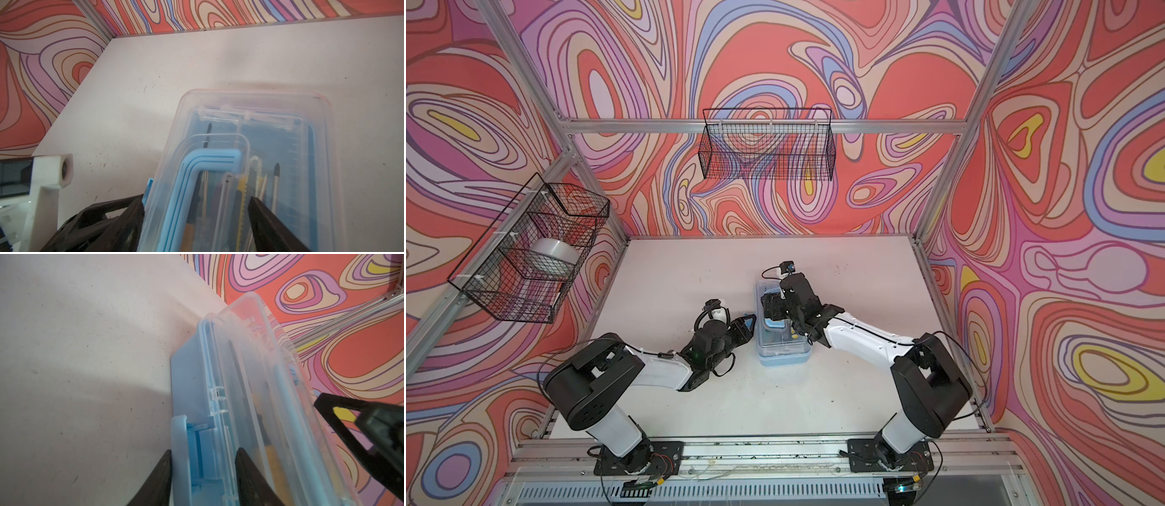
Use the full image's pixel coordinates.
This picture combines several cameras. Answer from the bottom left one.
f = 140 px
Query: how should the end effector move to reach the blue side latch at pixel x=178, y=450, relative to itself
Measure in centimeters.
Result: Move 1.5 cm left, 1.2 cm up and 0.3 cm back.
